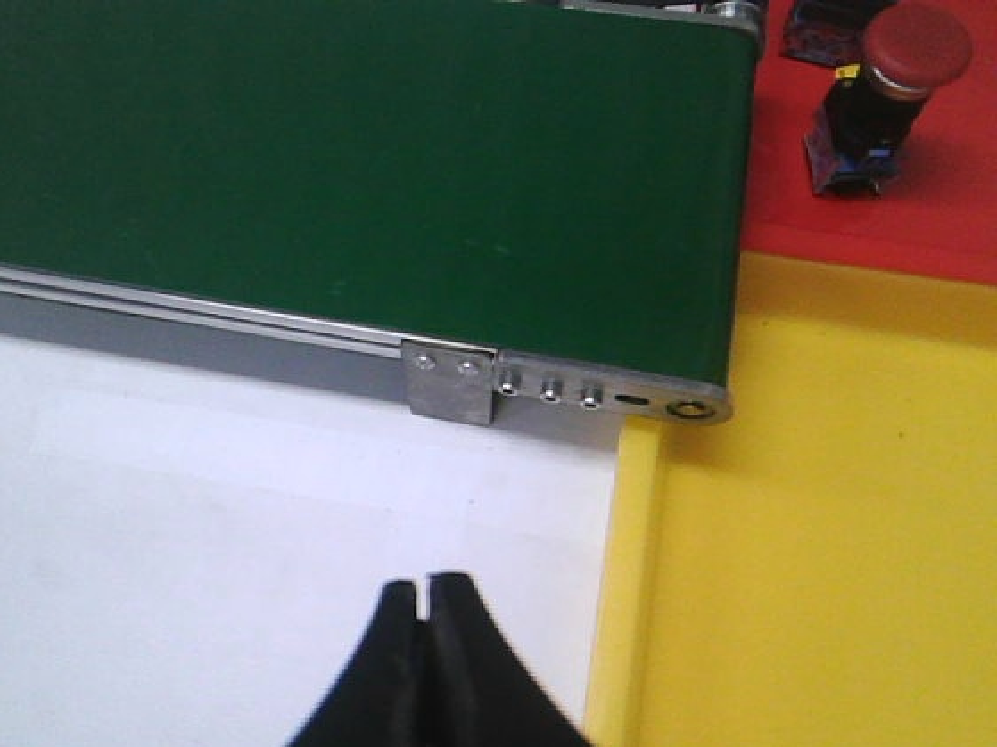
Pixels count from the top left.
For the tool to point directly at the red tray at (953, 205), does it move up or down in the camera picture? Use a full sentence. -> To point straight at the red tray at (953, 205), the robot's hand shifts in its camera picture up.
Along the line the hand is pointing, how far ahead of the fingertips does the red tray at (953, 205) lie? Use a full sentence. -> Counting only the direction the gripper points, the red tray at (953, 205) is ahead of the jaw tips by 11.0 inches.
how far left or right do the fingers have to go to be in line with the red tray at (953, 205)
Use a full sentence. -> The left-right offset of the red tray at (953, 205) with respect to the end effector is 8.9 inches right.
